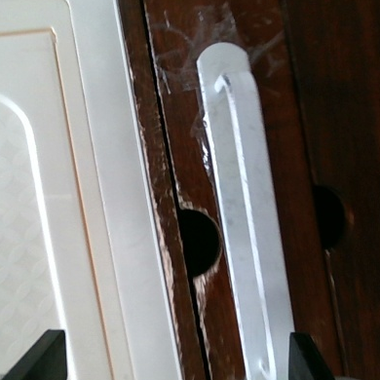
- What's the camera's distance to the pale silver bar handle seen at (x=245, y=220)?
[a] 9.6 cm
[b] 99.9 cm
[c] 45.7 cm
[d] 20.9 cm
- d
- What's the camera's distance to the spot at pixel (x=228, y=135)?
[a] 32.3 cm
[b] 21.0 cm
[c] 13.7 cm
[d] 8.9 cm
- b
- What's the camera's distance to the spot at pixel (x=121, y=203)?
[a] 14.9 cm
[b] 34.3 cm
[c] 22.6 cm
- c
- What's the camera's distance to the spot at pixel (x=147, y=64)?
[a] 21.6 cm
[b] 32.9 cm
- a
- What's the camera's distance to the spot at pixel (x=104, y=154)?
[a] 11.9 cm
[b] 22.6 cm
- b
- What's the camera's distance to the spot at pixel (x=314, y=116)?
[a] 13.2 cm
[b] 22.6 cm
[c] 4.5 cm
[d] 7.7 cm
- b
